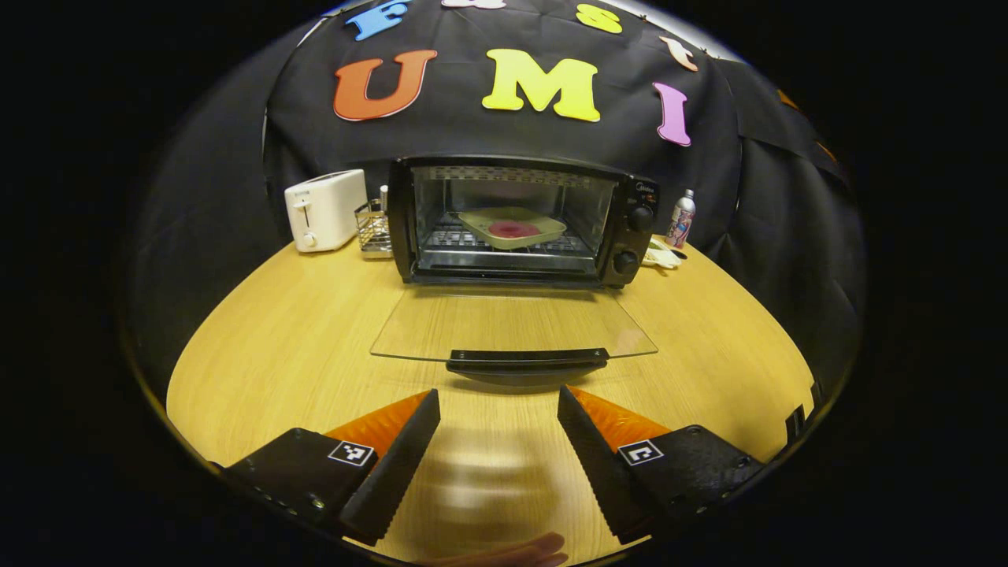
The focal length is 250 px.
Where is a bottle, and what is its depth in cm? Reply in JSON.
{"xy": [683, 211], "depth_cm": 47.8}
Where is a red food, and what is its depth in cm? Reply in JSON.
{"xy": [509, 229], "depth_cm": 35.6}
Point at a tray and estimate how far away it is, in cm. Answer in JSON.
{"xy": [477, 219], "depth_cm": 39.1}
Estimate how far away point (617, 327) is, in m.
0.283
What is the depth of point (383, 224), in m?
0.410
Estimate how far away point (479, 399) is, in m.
0.200
